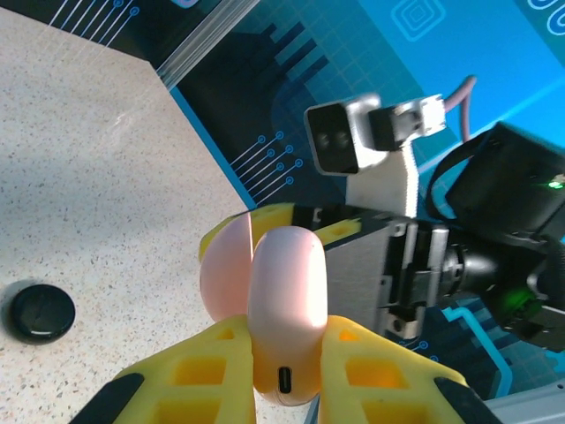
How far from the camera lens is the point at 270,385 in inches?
3.23

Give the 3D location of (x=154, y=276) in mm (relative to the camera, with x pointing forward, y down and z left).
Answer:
(409, 77, 153)

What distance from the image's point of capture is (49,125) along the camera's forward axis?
1.350 ft

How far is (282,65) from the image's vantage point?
0.72m

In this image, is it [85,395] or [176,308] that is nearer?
[85,395]

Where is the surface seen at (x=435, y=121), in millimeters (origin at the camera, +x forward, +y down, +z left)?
(187, -49, -84)

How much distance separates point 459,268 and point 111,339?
0.30 metres

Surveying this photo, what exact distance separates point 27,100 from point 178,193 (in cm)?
22.5

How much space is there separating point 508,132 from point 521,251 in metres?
0.09

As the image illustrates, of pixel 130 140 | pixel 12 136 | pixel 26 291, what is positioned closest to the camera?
pixel 26 291

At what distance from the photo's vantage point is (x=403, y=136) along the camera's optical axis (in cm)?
17.5

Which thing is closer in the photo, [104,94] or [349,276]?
[349,276]

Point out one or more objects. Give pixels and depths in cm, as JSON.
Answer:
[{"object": "black case", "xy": [41, 310], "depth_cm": 26.9}, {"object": "pink case", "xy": [288, 301], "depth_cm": 7.9}]

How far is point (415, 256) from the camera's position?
0.556 ft

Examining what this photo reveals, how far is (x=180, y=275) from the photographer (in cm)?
44.6

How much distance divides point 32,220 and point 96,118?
0.717 feet

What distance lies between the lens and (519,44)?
1.908ft

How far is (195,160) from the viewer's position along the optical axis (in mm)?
657
